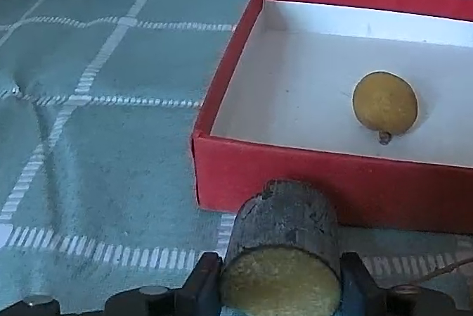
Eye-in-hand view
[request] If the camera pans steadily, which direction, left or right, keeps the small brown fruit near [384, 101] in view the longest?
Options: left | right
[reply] right
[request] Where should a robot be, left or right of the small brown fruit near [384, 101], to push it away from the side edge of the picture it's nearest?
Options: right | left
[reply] right
